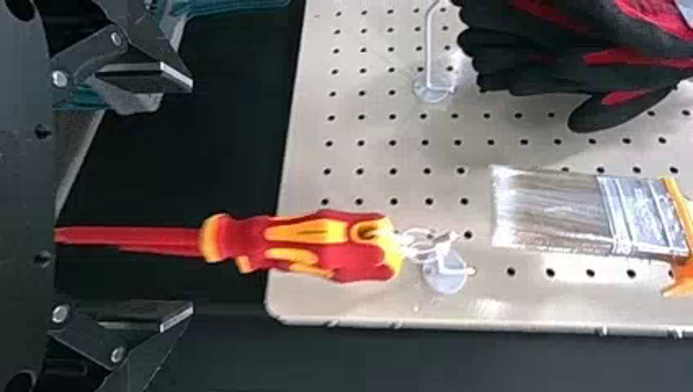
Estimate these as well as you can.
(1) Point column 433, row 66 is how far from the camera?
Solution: 35.8 centimeters
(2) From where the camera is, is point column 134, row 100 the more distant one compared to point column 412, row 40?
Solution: no
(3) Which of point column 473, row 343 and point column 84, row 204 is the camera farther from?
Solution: point column 84, row 204
